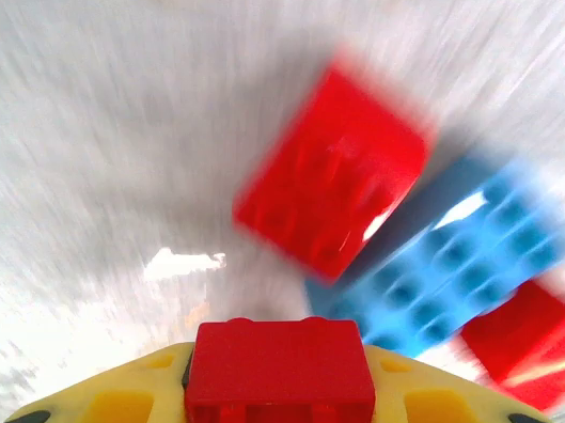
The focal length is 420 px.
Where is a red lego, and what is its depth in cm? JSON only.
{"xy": [283, 388], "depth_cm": 6.4}
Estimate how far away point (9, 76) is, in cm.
10.5
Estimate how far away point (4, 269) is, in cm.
12.4
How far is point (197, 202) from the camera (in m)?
0.12
